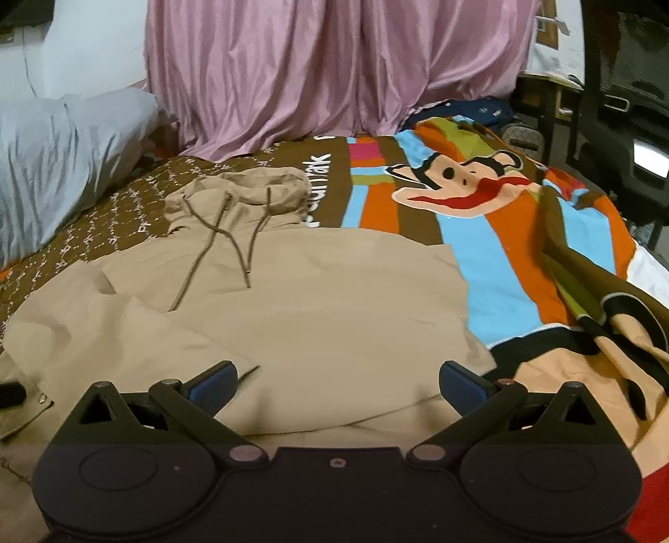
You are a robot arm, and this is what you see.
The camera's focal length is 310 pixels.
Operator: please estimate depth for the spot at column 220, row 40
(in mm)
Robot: About 845 millimeters from the camera.
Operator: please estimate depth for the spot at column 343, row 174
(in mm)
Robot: About 699 millimeters from the camera.
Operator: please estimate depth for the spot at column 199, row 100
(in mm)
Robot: About 989 millimeters from the camera.
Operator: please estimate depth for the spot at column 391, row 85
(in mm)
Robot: About 1058 millimeters from the camera.
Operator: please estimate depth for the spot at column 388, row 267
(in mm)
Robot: About 366 millimeters from the camera.
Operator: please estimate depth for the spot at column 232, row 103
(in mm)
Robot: About 915 millimeters from the camera.
